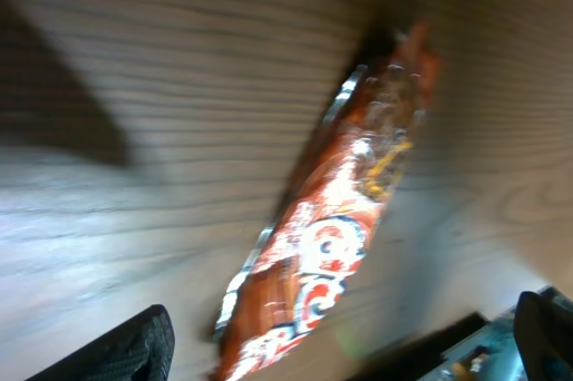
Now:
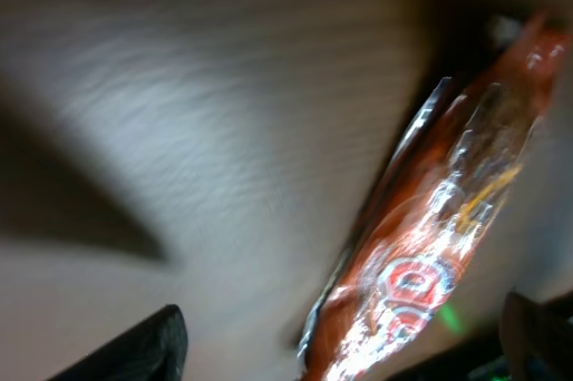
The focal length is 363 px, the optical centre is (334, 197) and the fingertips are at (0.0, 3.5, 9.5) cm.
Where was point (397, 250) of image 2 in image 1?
[317, 210]
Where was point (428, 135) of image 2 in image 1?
[349, 105]
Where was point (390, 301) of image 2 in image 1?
[308, 269]
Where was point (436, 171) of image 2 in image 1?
[354, 132]
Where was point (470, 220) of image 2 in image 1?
[376, 185]
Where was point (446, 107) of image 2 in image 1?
[361, 85]
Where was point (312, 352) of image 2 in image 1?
[229, 337]
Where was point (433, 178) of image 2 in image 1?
[351, 139]
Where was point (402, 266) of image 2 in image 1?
[321, 229]
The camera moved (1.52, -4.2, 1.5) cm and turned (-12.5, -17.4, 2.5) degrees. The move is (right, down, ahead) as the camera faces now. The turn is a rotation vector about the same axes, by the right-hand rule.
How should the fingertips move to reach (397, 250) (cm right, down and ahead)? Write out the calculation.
Match in image 1: (317, 210)
Lens distortion: small
With the camera's turn undone = (317, 210) rotated by (12.5, 17.4, -2.5) degrees = (429, 127)
Parallax in y = 127 − 250 = -123 px
Pixels from centre = 127 − 197 = -70 px
Depth = (focal length × move down − pixels from centre × move ahead) / parallax = (363 × (-4.2) − (-70) × 1.5) / (-123) = (-1524.6 − (-105)) / (-123) = -1419.6 / (-123) = 11.5 cm
Right of the camera = (x − centre x) × depth / focal length = (397 − 334) × 11.5 / 363 = 2.0 cm
Down from the camera = (y − centre y) × depth / focal length = (250 − 197) × 11.5 / 363 = 1.7 cm
Offset = (right, down, depth) − fingertips = (2.0, 1.7, 11.5) − (0.0, 3.5, 9.5) = (2.0, -1.8, 2.0) cm
Between the fingers? no
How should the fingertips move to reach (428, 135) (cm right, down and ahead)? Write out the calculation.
Match in image 1: (349, 105)
Lens distortion: small
With the camera's turn undone = (349, 105) rotated by (12.5, 17.4, -2.5) degrees = (465, 1)
Parallax in y = 1 − 135 = -134 px
Pixels from centre = 1 − 197 = -196 px
Depth = (focal length × move down − pixels from centre × move ahead) / parallax = (363 × (-4.2) − (-196) × 1.5) / (-134) = (-1524.6 − (-294)) / (-134) = -1230.6 / (-134) = 9.2 cm
Right of the camera = (x − centre x) × depth / focal length = (428 − 334) × 9.2 / 363 = 2.4 cm
Down from the camera = (y − centre y) × depth / focal length = (135 − 197) × 9.2 / 363 = -1.6 cm
Offset = (right, down, depth) − fingertips = (2.4, -1.6, 9.2) − (0.0, 3.5, 9.5) = (2.4, -5.1, -0.3) cm
Between the fingers? no
